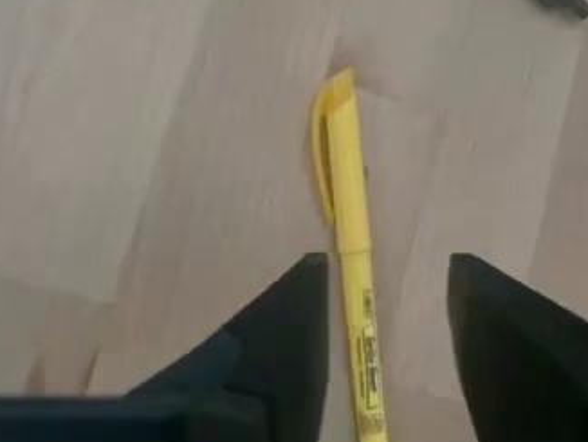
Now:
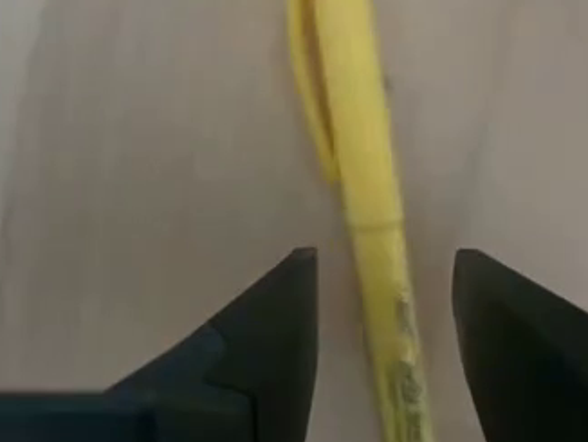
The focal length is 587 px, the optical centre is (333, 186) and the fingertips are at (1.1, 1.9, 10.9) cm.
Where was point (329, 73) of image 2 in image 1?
[333, 161]
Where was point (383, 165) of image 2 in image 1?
[361, 215]
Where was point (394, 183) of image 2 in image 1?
[366, 226]
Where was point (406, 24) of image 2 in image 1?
[379, 137]
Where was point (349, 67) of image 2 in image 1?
[344, 158]
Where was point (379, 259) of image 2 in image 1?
[354, 271]
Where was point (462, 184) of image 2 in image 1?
[407, 231]
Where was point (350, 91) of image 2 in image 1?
[345, 172]
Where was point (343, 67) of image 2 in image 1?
[341, 158]
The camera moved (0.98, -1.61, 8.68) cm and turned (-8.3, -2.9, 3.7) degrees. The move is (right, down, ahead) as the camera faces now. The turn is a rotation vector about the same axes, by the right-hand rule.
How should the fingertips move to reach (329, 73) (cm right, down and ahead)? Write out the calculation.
Match in image 1: (333, 161)
Lens distortion: small
With the camera's turn undone = (333, 161) rotated by (8.3, 2.9, -3.7) degrees = (359, 74)
Shift in x = 359 − 329 = 30 px
Pixels from centre = 359 − 333 = 26 px
Depth = (focal length × move right − pixels from centre × move ahead) / shift = (587 × 0.98 − 26 × 8.68) / 30 = (575.26 − 225.68) / 30 = 349.58 / 30 = 11.7 cm
Right of the camera = (x − centre x) × depth / focal length = (329 − 333) × 11.7 / 587 = -0.1 cm
Down from the camera = (y − centre y) × depth / focal length = (73 − 186) × 11.7 / 587 = -2.3 cm
From the fingertips = (right, down, depth) − fingertips = (-0.1, -2.3, 11.7) − (1.1, 1.9, 10.9) = (-1.2, -4.2, 0.8) cm
Would the fingertips close on that exact spot? no
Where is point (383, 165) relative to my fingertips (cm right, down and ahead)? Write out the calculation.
Match in image 1: (361, 215)
Lens distortion: small
With the camera's turn undone = (361, 215) rotated by (8.3, 2.9, -3.7) degrees = (390, 127)
Shift in y = 127 − 165 = -38 px
Pixels from centre = 127 − 186 = -59 px
Depth = (focal length × move down − pixels from centre × move ahead) / shift = (587 × (-1.61) − (-59) × 8.68) / (-38) = (-945.07 − (-512.12)) / (-38) = -432.95 / (-38) = 11.4 cm
Right of the camera = (x − centre x) × depth / focal length = (383 − 333) × 11.4 / 587 = 1.0 cm
Down from the camera = (y − centre y) × depth / focal length = (165 − 186) × 11.4 / 587 = -0.4 cm
From the fingertips = (right, down, depth) − fingertips = (1.0, -0.4, 11.4) − (1.1, 1.9, 10.9) = (-0.1, -2.3, 0.5) cm
Would the fingertips close on that exact spot? no
